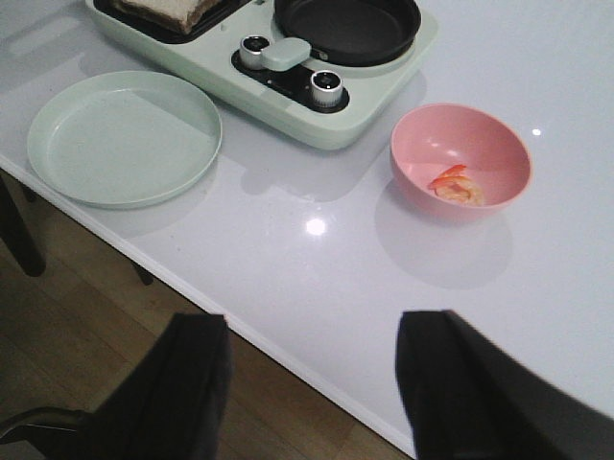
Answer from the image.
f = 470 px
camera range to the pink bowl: 0.493 metres
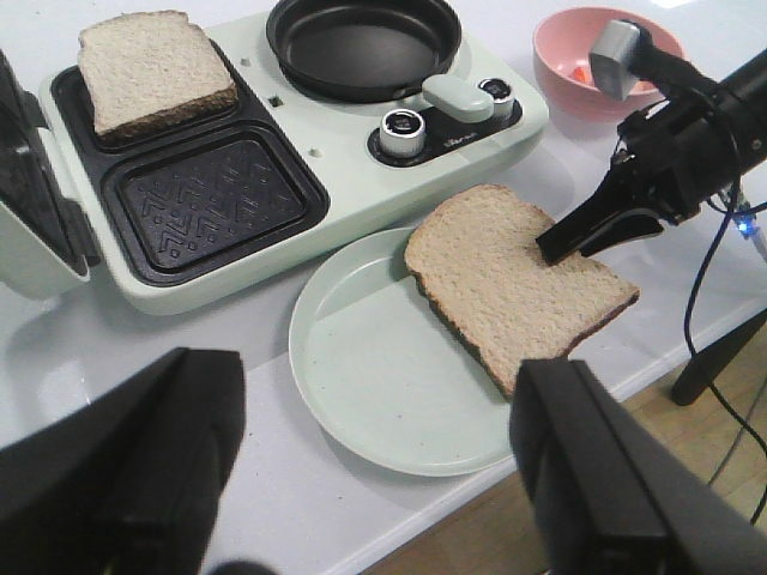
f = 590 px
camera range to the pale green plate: 0.384 metres
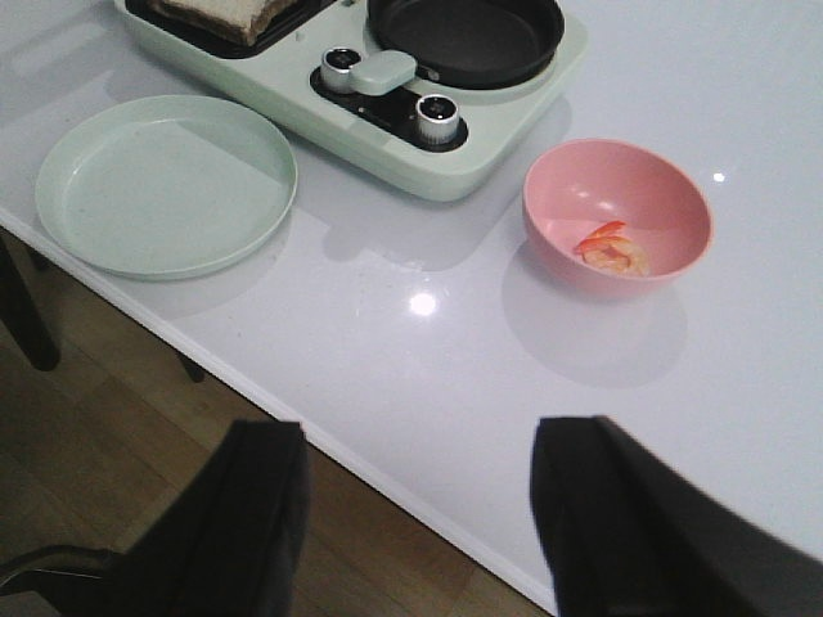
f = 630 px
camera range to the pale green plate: 0.488 metres
